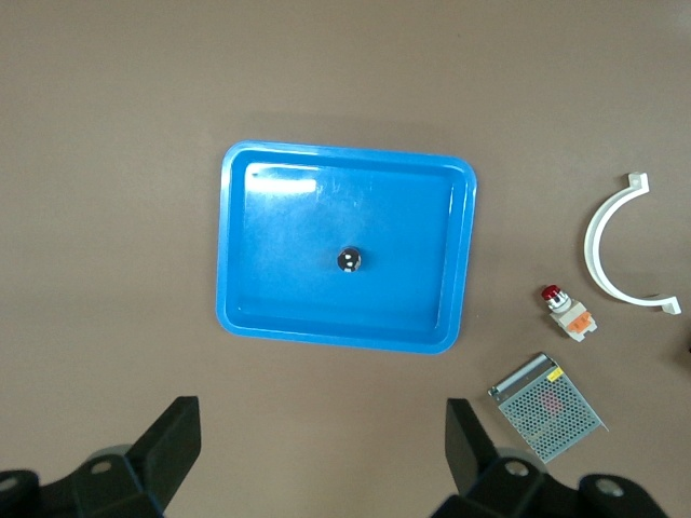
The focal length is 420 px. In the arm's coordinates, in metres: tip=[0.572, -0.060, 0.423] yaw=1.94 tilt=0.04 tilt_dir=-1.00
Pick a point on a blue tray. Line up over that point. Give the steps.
Blue tray: at (298, 204)
Where the gripper would land: (352, 279)
Error right in the picture ≈ -0.073 m
Error up in the picture ≈ 0.105 m
Picture right, in the arm's axes = (cos(yaw), sin(yaw)) = (cos(1.94), sin(1.94)) = (-0.361, 0.933)
Picture up, in the arm's axes = (-sin(yaw), cos(yaw)) = (-0.933, -0.361)
Move = error right * picture right + error up * picture up = -0.073 * (-0.361, 0.933) + 0.105 * (-0.933, -0.361) = (-0.072, -0.106) m
New position = tip + move = (0.572, -0.060) + (-0.072, -0.106) = (0.500, -0.166) m
Distance to move = sqrt((-0.072)^2 + (-0.106)^2) = 0.128 m
Lined up already (within 0.02 m)? 0.128 >= 0.02, so no
